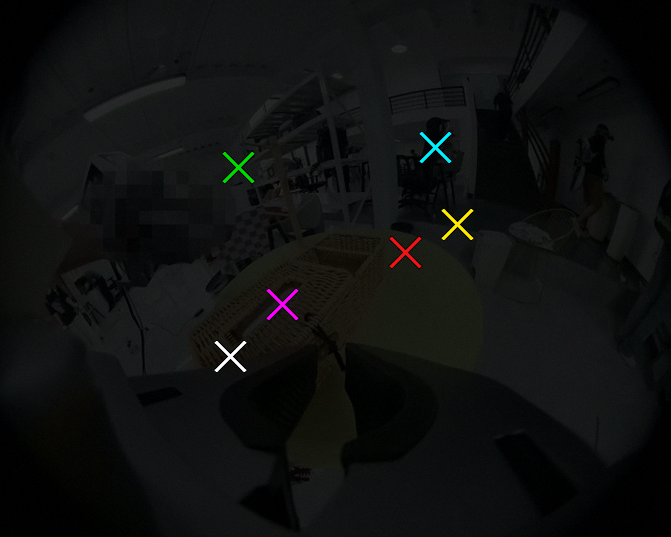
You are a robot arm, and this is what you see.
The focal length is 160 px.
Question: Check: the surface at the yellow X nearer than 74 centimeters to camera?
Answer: no

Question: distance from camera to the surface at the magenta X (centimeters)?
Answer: 16.1

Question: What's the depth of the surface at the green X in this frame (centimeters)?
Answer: 436.9

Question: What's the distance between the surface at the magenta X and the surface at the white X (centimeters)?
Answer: 7.1

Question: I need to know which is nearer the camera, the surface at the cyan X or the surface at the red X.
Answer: surface at the red X

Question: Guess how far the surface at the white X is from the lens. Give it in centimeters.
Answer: 11.3

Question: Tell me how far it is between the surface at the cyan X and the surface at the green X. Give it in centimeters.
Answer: 562.8

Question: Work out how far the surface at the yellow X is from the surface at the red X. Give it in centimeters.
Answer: 163.5

